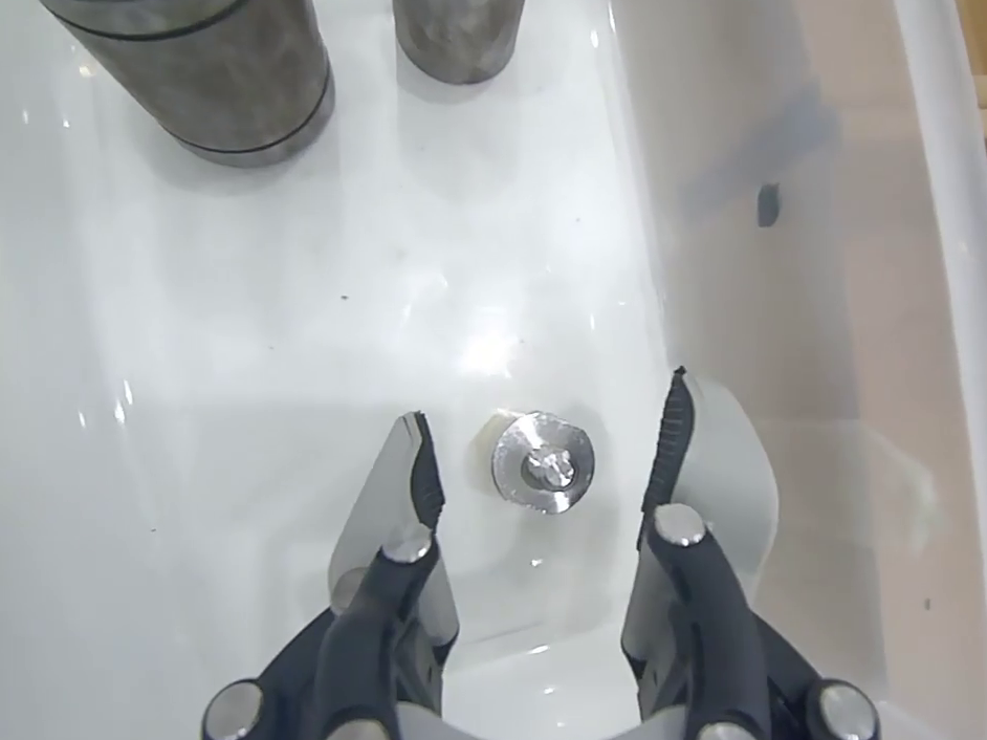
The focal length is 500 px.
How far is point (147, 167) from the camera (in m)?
0.139
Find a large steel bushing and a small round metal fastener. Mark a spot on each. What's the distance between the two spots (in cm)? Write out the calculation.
Large steel bushing: at (172, 17), depth ≈ 8.6 cm
Small round metal fastener: at (544, 465), depth ≈ 11.8 cm
Difference in the image plane ≈ 10.8 cm
Depth difference = 11.8 - 8.6 = 3.2 cm
Straight-line distance = √(difference in the image plane² + depth difference²) = √(10.8² + 3.2²) = 11.3 cm
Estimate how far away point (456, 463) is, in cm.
16.1
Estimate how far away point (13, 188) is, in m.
0.126
